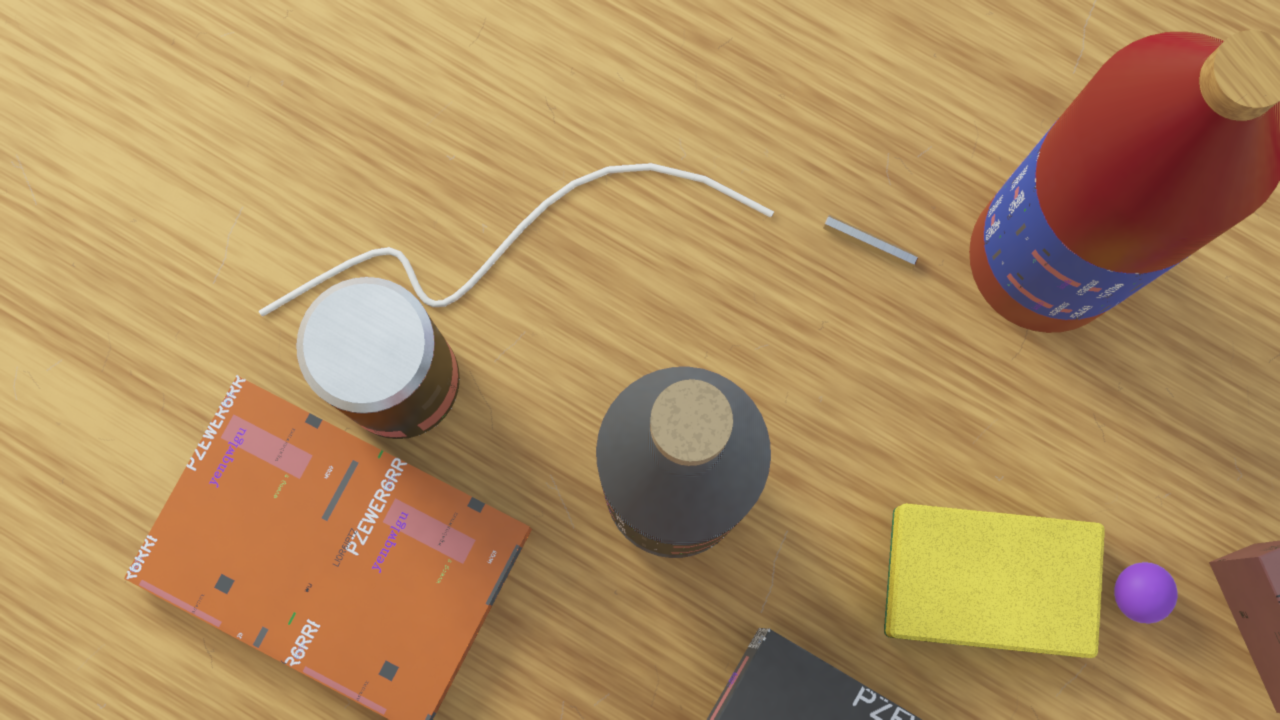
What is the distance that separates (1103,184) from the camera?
678mm

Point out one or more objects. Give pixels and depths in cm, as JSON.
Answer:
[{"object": "book", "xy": [329, 554], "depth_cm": 86.5}]

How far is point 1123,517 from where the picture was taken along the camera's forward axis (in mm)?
890

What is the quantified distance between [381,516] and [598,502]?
11.7 cm

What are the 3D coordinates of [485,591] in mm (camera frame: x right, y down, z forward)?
(-81, 122, 862)

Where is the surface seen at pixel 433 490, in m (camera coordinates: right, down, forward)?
(-0.110, 0.069, 0.870)

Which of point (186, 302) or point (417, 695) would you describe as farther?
point (186, 302)

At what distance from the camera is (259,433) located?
34.46 inches

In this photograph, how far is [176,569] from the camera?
86.4 cm

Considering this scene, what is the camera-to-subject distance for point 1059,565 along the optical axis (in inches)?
33.82

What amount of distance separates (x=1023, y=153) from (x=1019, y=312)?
100 millimetres

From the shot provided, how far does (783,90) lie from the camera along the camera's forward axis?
0.929 meters

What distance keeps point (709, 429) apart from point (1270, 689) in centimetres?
43.9

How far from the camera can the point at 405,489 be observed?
2.856ft

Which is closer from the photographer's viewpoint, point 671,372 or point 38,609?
point 671,372

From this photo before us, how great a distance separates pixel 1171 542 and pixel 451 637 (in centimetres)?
39.1

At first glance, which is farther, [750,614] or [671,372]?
[750,614]

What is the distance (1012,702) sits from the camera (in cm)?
87.4
